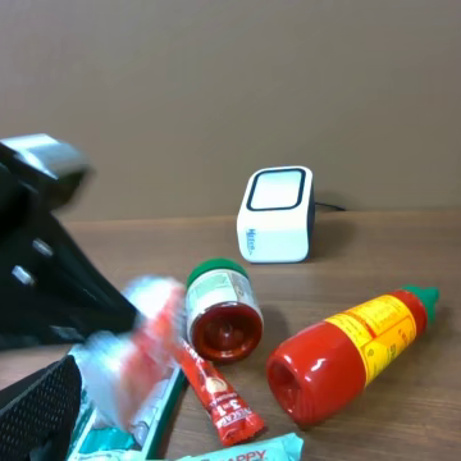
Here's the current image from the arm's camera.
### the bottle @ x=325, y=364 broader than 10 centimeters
No

